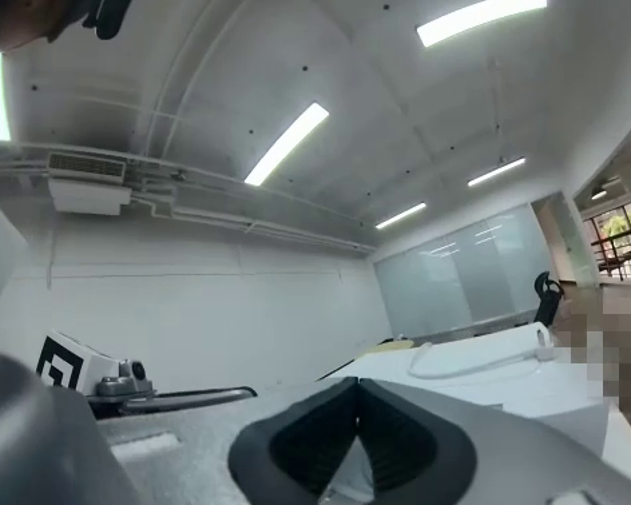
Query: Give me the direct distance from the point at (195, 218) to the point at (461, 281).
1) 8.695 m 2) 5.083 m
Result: 2
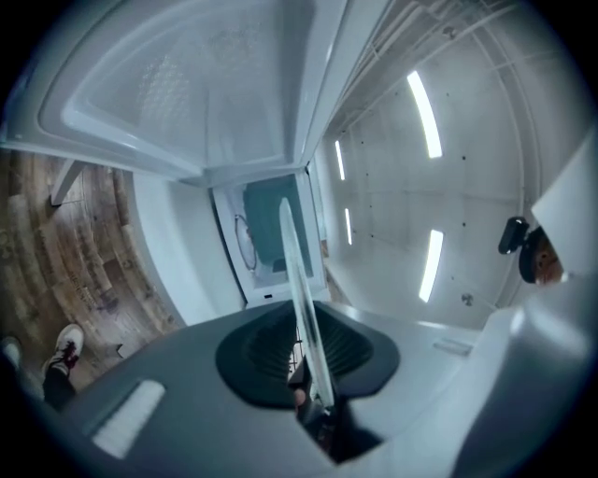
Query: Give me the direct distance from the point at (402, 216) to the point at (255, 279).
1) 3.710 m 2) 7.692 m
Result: 1
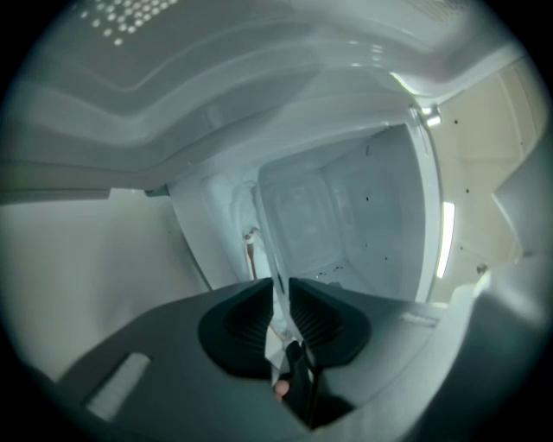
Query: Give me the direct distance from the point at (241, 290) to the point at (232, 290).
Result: 0.007 m
